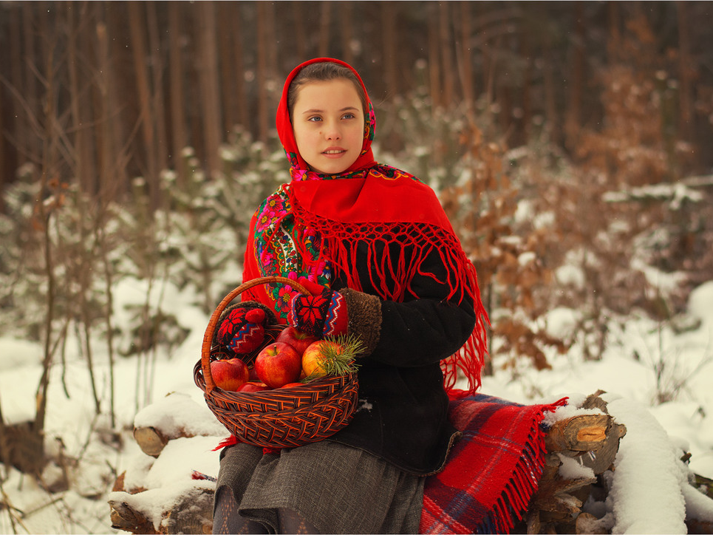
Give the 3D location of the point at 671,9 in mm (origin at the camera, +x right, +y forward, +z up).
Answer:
(7397, 12853, 6053)

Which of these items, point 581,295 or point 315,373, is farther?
point 581,295

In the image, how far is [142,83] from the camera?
9.11m

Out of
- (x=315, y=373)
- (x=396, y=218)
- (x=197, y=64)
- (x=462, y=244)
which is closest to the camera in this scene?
(x=315, y=373)

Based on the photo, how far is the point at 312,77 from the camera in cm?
184

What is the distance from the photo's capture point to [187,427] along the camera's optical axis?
2.51 metres

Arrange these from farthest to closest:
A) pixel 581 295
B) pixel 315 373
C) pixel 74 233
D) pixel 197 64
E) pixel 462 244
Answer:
1. pixel 197 64
2. pixel 581 295
3. pixel 74 233
4. pixel 462 244
5. pixel 315 373

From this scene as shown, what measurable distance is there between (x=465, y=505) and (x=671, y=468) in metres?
0.97

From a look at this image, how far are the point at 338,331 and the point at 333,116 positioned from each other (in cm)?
74

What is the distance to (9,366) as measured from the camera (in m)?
4.99

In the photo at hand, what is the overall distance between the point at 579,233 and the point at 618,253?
441 millimetres

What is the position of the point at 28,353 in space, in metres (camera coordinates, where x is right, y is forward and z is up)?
(-3.23, 5.33, -0.85)

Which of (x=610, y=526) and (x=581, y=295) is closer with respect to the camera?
(x=610, y=526)

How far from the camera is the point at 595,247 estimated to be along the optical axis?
19.4 ft

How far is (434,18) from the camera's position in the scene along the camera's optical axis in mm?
11935

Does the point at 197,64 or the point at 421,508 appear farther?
the point at 197,64

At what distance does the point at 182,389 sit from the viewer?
356cm

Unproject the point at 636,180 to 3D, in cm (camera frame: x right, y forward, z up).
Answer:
(395, 772, 123)

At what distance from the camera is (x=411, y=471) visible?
1633 mm

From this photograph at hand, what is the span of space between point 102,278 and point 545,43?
1265 centimetres

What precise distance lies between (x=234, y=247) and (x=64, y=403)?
2.21 meters

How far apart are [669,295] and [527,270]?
3054mm

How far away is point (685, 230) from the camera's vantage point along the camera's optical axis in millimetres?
6259
